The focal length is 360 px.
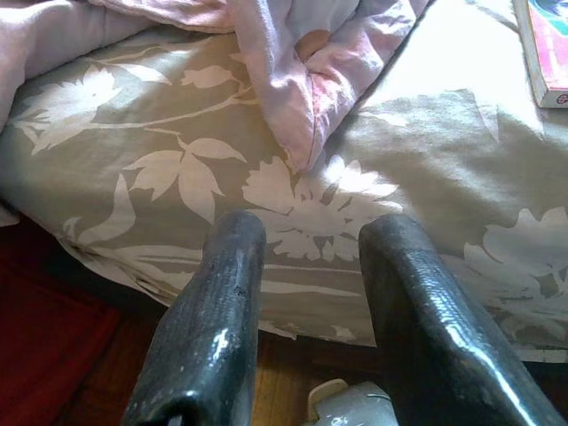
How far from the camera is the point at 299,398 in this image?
534 mm

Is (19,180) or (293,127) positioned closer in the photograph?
(293,127)

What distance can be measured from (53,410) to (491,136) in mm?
681

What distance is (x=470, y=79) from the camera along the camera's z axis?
228 millimetres

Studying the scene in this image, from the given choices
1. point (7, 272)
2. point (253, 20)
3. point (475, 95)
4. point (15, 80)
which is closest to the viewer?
point (253, 20)

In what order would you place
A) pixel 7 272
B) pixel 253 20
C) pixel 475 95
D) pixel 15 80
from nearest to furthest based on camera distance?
pixel 253 20 → pixel 475 95 → pixel 15 80 → pixel 7 272

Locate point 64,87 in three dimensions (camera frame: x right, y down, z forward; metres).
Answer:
(-0.171, -0.097, 0.271)

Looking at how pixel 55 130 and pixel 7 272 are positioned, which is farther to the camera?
pixel 7 272

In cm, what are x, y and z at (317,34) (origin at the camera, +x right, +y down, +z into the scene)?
(1.8, -10.7, 21.2)

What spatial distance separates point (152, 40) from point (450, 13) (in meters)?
0.232

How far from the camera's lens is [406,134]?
22.0 cm

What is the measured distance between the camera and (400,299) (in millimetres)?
71

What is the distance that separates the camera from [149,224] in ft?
0.908

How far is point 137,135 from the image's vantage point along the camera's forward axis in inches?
10.12

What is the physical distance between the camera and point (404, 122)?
0.730ft

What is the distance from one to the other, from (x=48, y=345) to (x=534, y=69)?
639mm

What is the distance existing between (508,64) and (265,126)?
165 millimetres

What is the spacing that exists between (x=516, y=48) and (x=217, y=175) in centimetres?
22.0

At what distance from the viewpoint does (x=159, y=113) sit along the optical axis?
0.256 meters

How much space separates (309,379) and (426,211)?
0.418 metres

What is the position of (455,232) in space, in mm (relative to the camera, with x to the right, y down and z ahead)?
(104, 12, 219)

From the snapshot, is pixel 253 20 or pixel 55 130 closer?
pixel 253 20

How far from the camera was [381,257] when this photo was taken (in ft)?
0.279
